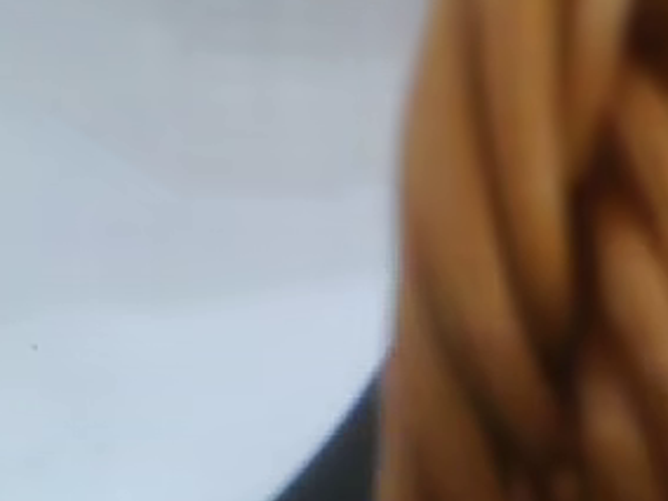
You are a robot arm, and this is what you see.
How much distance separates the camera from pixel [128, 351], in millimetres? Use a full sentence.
The distance between the lens and pixel [128, 351] is 242 millimetres.

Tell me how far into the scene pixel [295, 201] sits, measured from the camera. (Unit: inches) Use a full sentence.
Pixel [295, 201] has a depth from the camera of 9 inches.

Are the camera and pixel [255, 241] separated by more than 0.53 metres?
Nope

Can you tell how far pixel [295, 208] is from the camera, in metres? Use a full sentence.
Looking through the camera, pixel [295, 208] is about 0.23 metres away.

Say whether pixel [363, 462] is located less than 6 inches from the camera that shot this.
Yep

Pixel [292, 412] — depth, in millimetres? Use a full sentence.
From the lens, pixel [292, 412] is about 255 millimetres away.

